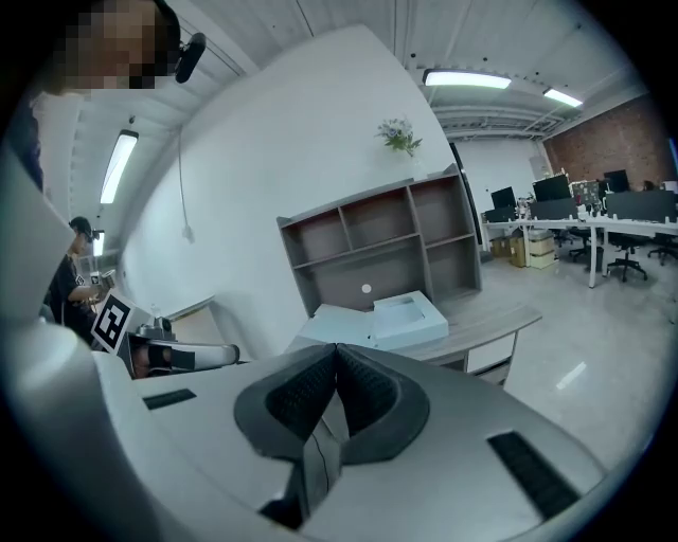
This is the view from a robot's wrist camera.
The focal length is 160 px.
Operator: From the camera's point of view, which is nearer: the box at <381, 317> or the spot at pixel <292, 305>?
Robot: The box at <381, 317>.
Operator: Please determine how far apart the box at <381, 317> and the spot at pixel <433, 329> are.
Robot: Around 267 mm.
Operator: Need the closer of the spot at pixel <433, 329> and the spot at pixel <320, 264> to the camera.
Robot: The spot at pixel <433, 329>.
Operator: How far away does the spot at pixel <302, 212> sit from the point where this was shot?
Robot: Around 848 mm.
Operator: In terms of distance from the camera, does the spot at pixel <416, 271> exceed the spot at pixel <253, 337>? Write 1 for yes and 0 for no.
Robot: 0
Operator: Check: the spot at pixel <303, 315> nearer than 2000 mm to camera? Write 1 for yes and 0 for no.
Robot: 1
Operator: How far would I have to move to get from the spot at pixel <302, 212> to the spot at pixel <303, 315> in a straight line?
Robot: Around 633 mm.
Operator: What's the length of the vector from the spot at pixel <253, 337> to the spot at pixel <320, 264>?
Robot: Around 848 mm.
